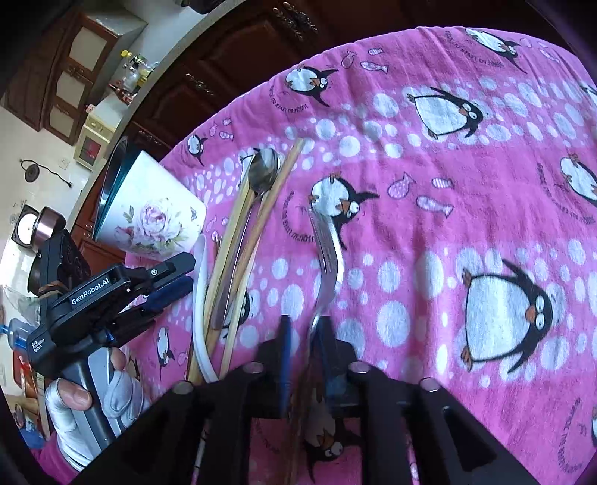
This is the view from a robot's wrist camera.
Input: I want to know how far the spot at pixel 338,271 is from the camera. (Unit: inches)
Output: 5.2 inches.
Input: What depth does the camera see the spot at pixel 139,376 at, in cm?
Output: 22.6 centimeters.
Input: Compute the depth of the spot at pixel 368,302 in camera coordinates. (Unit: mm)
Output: 115 millimeters.
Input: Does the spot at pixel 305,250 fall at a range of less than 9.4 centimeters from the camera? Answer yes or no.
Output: No.
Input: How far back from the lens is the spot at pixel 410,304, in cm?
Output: 10.2 centimeters.
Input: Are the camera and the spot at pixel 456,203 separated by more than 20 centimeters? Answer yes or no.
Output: No.
